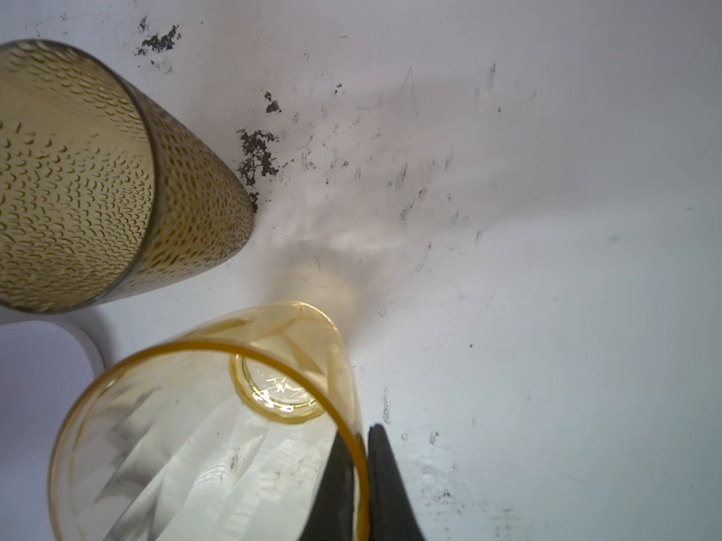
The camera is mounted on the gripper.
From the camera's point of view, is point (140, 450) more than 8.7 inches away?
Answer: no
So how far away from us is point (582, 169) in this picture?
Answer: 6.8 inches
What's the distance to point (636, 45) from the camera position?
Answer: 6.5 inches
Is point (633, 151) at less than 5 inches from the camera?
Answer: no
Please estimate how far point (52, 414) lies from point (582, 169).
Answer: 14.0 inches
closer one? point (634, 102) / point (52, 414)
Answer: point (634, 102)
